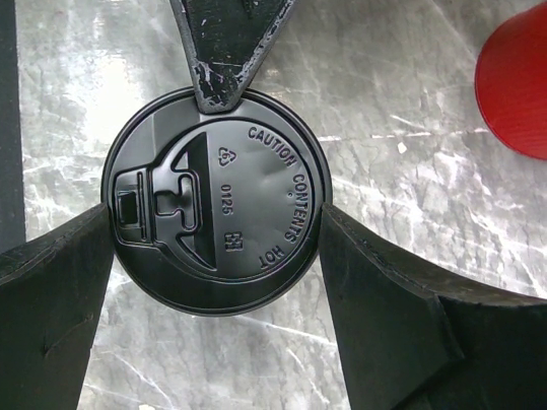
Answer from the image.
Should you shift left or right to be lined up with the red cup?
right

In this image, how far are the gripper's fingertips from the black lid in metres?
0.009

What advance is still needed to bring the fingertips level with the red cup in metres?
0.121

